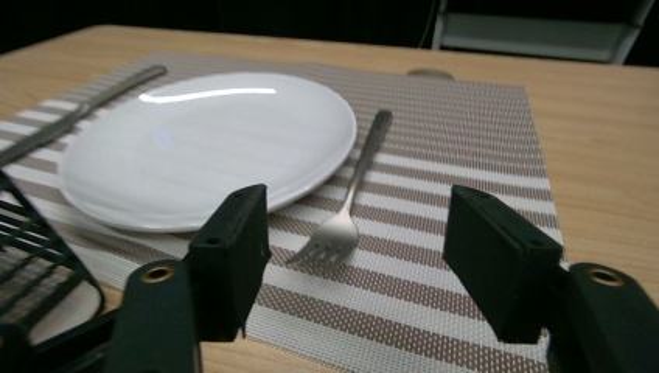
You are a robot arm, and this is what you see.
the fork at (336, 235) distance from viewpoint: 17.1 cm
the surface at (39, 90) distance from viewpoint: 35.5 cm
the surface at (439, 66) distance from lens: 37.1 cm
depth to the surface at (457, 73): 35.4 cm
